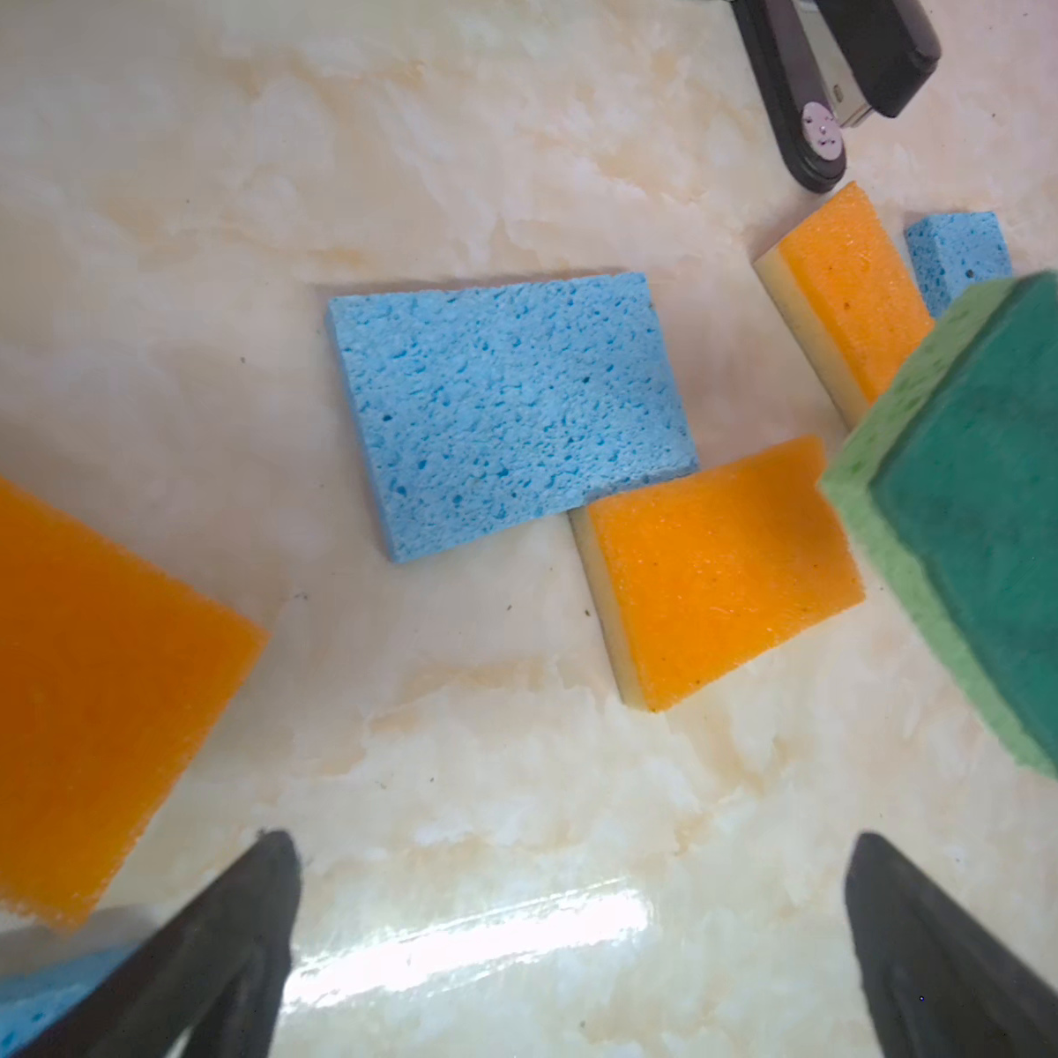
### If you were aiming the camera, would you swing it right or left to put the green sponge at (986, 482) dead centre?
Right.

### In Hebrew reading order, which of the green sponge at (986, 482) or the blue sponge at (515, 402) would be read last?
The blue sponge.

